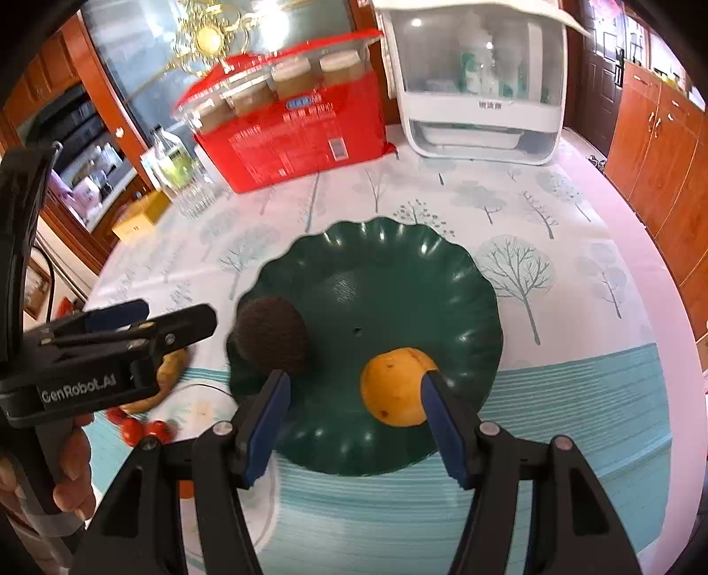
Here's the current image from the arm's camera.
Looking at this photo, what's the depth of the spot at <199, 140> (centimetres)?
It's 31.3 centimetres away.
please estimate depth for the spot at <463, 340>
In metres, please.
Roughly 0.199 metres.
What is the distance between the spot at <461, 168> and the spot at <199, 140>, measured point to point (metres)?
It comes to 0.405 metres.
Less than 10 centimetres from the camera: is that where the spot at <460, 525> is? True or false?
false
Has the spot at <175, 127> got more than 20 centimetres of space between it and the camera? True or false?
true
